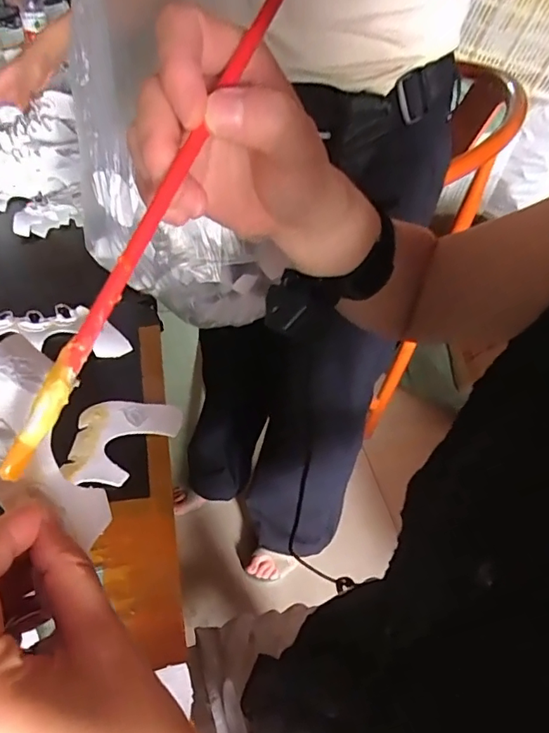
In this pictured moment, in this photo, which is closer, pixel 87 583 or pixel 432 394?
pixel 87 583

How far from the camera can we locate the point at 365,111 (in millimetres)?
598

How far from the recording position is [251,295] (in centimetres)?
56.0

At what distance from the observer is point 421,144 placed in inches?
25.12

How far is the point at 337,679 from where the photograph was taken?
35.6cm

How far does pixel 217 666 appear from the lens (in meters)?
0.445

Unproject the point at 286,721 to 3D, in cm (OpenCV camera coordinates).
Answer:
(0.8, 26.1, 34.2)

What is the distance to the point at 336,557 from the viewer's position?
1239 mm

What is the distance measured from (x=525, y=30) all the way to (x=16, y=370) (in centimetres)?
177.8

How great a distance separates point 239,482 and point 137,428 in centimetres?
79.5

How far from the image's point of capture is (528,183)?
6.242 ft

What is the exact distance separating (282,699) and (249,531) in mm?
820

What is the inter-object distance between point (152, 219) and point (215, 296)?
0.349 m

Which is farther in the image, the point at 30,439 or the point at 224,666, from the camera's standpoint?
the point at 224,666

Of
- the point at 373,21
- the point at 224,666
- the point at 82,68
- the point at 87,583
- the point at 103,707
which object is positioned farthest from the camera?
the point at 373,21

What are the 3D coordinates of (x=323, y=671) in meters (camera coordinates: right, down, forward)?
(0.035, 0.231, 0.361)

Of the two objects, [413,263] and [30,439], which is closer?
[30,439]

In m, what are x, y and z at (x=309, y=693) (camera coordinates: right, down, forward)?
(0.025, 0.245, 0.352)

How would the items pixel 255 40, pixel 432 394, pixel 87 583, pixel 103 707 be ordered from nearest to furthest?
1. pixel 103 707
2. pixel 87 583
3. pixel 255 40
4. pixel 432 394

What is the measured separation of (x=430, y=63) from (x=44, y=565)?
2.048 ft

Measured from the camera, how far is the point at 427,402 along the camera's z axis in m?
1.552

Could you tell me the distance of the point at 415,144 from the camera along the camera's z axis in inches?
24.98

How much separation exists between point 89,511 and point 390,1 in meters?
0.580
